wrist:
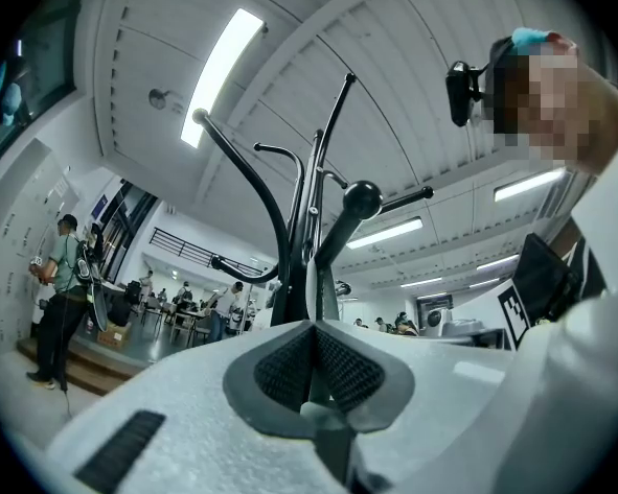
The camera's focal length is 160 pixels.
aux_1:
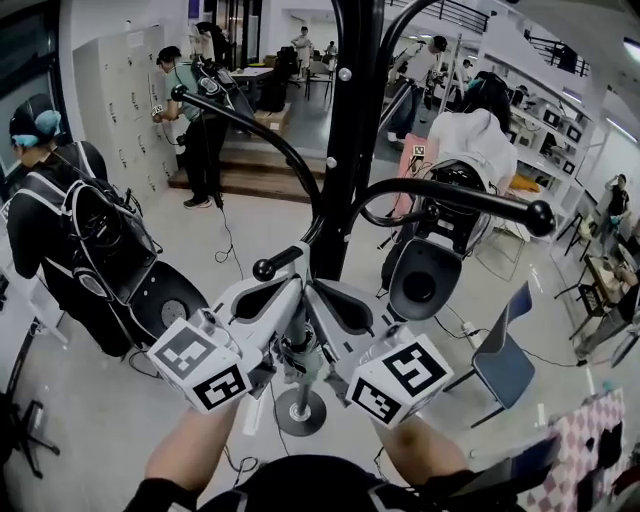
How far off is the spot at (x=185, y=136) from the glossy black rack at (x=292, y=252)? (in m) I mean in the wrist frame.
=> 1.73 meters
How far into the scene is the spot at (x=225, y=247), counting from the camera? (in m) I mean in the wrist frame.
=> 4.52 meters
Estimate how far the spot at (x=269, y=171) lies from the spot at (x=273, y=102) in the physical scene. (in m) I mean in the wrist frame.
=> 0.84 meters
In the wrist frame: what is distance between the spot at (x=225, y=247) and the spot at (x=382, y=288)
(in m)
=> 5.02 meters
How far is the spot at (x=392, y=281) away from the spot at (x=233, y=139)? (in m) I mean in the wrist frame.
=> 5.11 meters
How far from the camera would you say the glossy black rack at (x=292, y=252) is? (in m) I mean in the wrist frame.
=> 0.19 meters
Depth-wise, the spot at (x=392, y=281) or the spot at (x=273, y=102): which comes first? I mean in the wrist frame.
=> the spot at (x=273, y=102)
